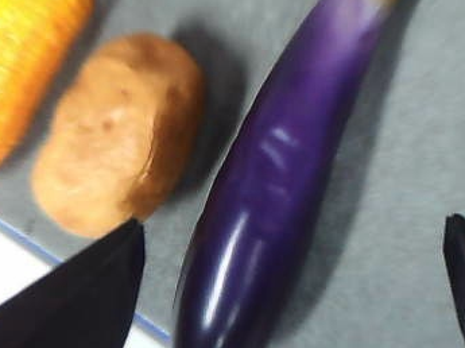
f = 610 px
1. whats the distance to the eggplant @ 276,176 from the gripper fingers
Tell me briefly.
approx 4.2in
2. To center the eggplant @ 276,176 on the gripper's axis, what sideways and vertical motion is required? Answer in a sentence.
Go 0.3in left and 1.6in down.
